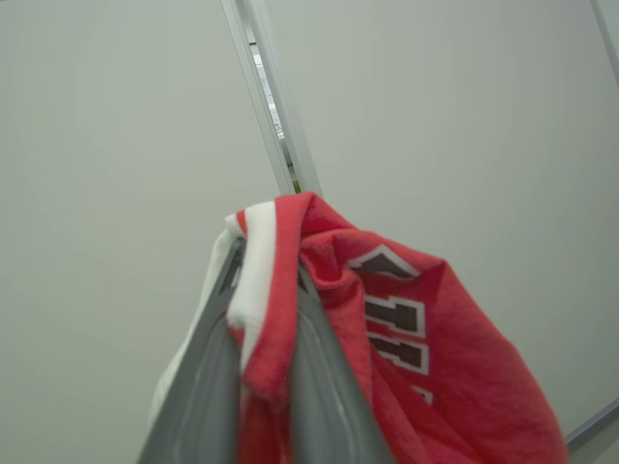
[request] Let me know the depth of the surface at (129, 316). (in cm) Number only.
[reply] 47.2
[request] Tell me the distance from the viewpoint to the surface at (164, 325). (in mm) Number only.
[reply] 491
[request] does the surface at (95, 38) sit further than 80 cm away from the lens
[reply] No.
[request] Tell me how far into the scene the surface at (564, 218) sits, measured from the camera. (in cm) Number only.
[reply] 79.5
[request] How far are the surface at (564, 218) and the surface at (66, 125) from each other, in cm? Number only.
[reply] 104.5
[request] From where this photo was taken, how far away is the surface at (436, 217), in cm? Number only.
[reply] 68.7
